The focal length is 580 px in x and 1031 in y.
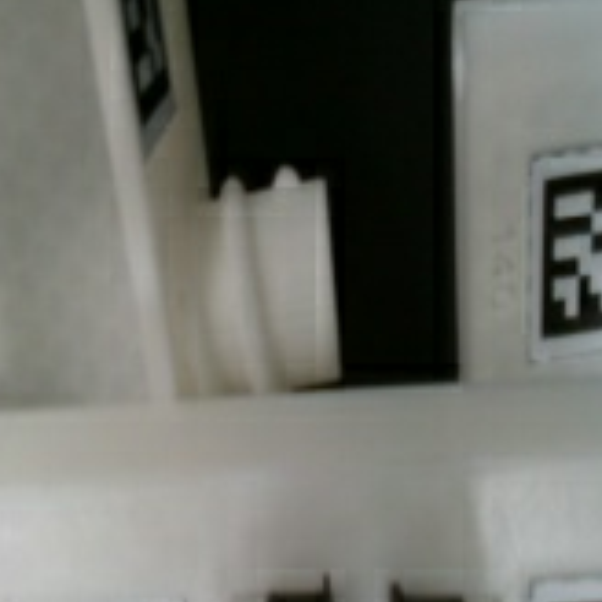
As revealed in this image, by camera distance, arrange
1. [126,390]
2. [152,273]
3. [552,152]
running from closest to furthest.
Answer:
[152,273]
[552,152]
[126,390]

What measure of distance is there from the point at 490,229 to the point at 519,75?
17 mm

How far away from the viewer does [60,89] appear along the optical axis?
0.121m

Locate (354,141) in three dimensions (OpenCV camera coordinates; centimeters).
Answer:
(1.1, -1.9, 12.3)

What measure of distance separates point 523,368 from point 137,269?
8.2 centimetres

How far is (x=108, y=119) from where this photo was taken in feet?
0.251

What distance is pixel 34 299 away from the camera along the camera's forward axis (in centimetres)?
13.0

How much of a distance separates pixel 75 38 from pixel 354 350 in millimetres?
69

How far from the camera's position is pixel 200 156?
11.7 cm

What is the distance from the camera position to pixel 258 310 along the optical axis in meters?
0.089

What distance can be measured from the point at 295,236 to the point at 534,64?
5.4 cm

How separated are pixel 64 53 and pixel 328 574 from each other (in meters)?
0.084

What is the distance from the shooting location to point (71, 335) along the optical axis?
132 millimetres

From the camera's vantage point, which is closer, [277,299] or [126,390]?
[277,299]

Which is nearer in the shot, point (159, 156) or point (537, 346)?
point (159, 156)

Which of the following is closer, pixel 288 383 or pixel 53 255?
pixel 288 383

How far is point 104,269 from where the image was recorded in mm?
128

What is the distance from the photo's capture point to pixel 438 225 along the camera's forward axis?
0.417 ft

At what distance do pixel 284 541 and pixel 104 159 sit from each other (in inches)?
2.84

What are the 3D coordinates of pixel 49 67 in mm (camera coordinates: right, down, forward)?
(-51, -26, 120)

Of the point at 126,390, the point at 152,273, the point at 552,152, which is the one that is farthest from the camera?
the point at 126,390

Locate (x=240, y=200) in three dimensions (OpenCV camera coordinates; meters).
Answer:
(-0.010, -0.009, 0.093)

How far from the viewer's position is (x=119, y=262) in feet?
0.419
